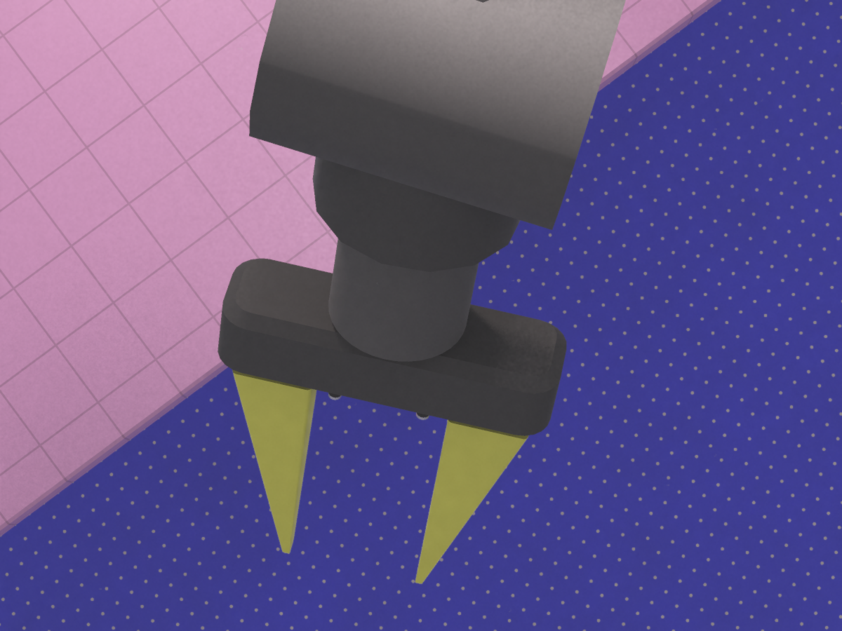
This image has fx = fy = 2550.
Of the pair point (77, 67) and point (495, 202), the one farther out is point (77, 67).
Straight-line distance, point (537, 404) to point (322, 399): 1.1 meters.
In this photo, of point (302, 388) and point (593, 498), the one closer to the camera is point (302, 388).
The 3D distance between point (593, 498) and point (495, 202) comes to 1.2 meters.
